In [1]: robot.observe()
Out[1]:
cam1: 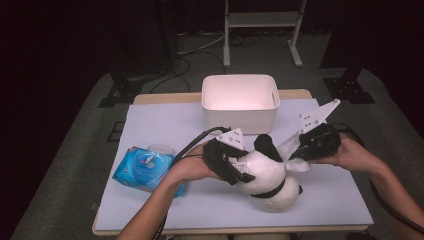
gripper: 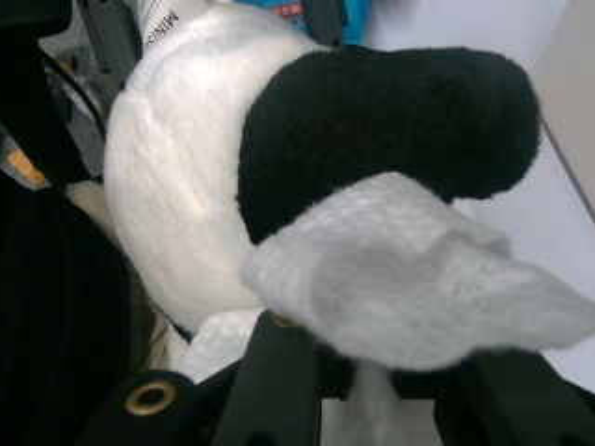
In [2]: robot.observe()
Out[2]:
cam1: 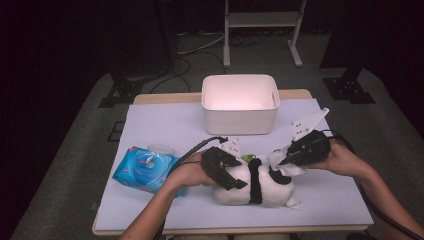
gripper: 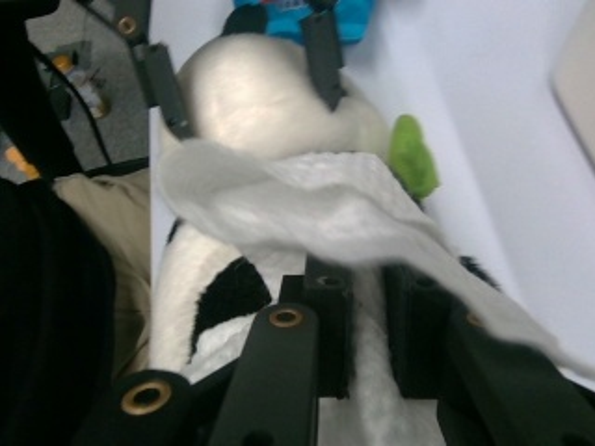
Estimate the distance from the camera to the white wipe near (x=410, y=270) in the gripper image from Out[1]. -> Approximately 0.077 meters
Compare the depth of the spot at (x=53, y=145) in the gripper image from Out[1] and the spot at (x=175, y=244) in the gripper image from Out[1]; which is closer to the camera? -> The spot at (x=175, y=244) in the gripper image from Out[1]
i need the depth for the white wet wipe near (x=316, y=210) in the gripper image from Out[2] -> Approximately 0.100 meters
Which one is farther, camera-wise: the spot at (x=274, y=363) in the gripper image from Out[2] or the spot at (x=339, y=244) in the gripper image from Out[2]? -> The spot at (x=339, y=244) in the gripper image from Out[2]
